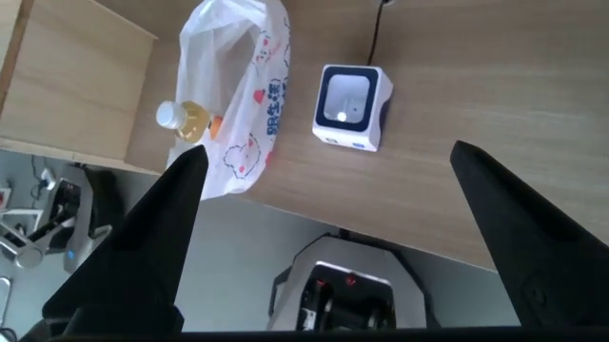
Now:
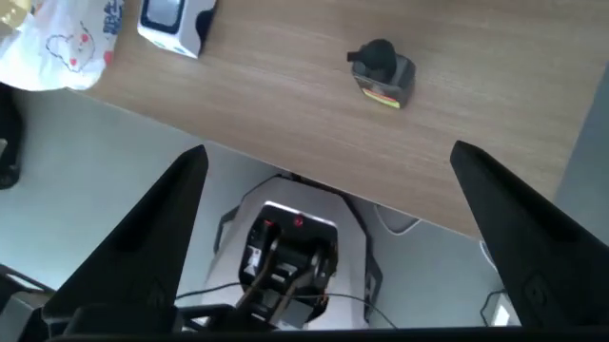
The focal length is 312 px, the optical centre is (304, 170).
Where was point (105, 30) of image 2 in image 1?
[269, 132]
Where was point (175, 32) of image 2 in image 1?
[363, 129]
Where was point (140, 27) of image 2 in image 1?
[316, 127]
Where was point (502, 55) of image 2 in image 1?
out of view
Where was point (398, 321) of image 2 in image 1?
out of view
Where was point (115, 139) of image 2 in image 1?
[211, 219]
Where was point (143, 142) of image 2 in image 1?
[239, 221]
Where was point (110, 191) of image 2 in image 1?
[209, 272]
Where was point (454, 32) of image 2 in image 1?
out of view
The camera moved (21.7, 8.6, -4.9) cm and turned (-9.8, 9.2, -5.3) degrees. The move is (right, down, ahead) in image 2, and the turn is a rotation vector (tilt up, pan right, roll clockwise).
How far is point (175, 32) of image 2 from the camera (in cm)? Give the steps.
In image 1: (363, 129)
Lens distortion: small
Corrected for the turn = (363, 129) rotated by (9.8, -9.2, 5.3) degrees = (319, 78)
Parallax in x = 319 − 175 = 144 px
Pixels from centre = 319 − 304 = 15 px
Depth = (focal length × move right − pixels from centre × move ahead) / parallax = (312 × 21.7 − 15 × (-4.9)) / 144 = (6770.4 − (-73.5)) / 144 = 6843.9 / 144 = 47.5 cm
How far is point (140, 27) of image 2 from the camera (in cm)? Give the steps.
In image 1: (316, 127)
Lens distortion: small
Corrected for the turn = (316, 127) rotated by (9.8, -9.2, 5.3) degrees = (272, 69)
Parallax in x = 272 − 140 = 132 px
Pixels from centre = 272 − 304 = -32 px
Depth = (focal length × move right − pixels from centre × move ahead) / parallax = (312 × 21.7 − (-32) × (-4.9)) / 132 = (6770.4 − 156.8) / 132 = 6613.6 / 132 = 50.1 cm
